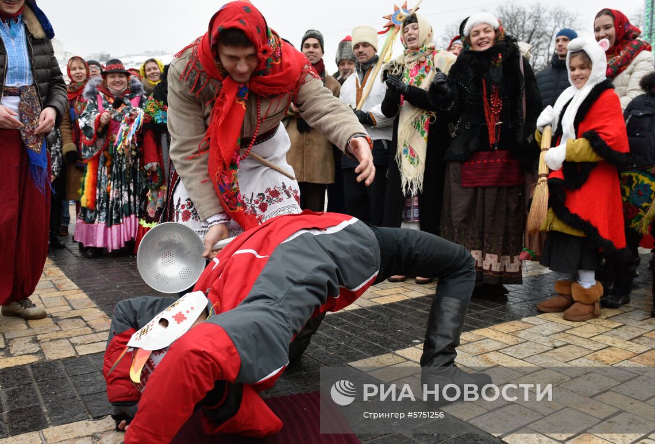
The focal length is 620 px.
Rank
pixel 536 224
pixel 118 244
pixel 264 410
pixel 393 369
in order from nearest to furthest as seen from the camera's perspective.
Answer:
pixel 264 410 < pixel 393 369 < pixel 536 224 < pixel 118 244

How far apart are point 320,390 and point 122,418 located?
95 cm

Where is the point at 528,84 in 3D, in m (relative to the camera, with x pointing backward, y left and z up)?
(-4.82, -1.55, 1.06)

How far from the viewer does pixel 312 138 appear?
614cm

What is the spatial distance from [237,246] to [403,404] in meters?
1.15

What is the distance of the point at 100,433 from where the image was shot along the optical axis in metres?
2.61

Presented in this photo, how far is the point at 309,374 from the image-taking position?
10.8 feet

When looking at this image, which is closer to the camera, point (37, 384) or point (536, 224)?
point (37, 384)

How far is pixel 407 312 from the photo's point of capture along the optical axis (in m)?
4.52

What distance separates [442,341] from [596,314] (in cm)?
212

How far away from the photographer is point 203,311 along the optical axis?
2.10 meters

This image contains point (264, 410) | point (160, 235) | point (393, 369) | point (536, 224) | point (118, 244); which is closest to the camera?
point (264, 410)

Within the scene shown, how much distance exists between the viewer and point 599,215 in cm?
432

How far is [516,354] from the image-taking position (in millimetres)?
3645

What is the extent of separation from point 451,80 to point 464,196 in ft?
3.06

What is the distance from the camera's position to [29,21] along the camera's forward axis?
4.00 m

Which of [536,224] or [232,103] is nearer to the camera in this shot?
[232,103]

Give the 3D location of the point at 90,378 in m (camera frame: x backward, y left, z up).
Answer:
(-3.20, 1.22, -0.81)

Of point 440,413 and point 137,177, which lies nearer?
point 440,413

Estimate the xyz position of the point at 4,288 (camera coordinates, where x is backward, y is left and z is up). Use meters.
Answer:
(-3.99, 2.08, -0.43)

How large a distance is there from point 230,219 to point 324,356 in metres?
1.11

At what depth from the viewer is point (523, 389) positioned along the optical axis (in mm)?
3115

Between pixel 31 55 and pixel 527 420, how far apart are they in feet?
11.9
